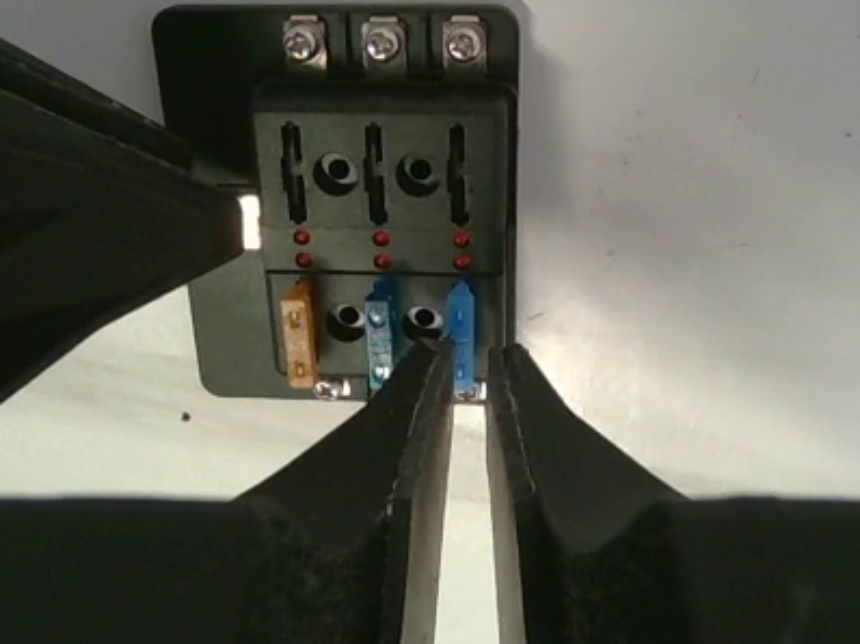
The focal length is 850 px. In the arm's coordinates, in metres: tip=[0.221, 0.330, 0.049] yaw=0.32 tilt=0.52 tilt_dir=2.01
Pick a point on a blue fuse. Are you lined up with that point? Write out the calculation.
Blue fuse: at (461, 310)
Where the gripper would land: (458, 331)
Error right in the picture ≈ 0.000 m
Error up in the picture ≈ 0.004 m
Picture right, in the arm's axes = (cos(yaw), sin(yaw)) = (cos(0.32), sin(0.32)) = (0.949, 0.315)
Picture up, in the arm's axes = (-sin(yaw), cos(yaw)) = (-0.315, 0.949)
Move = error right × picture right + error up × picture up = 0.000 × (0.949, 0.315) + 0.004 × (-0.315, 0.949) = (-0.001, 0.004) m
Goal = tip + move = (0.221, 0.330) + (-0.001, 0.004) = (0.220, 0.334) m
Distance to move = √((-0.001)² + 0.004²) = 0.004 m
Lined up (within 0.02 m)? 0.004 < 0.02, so yes
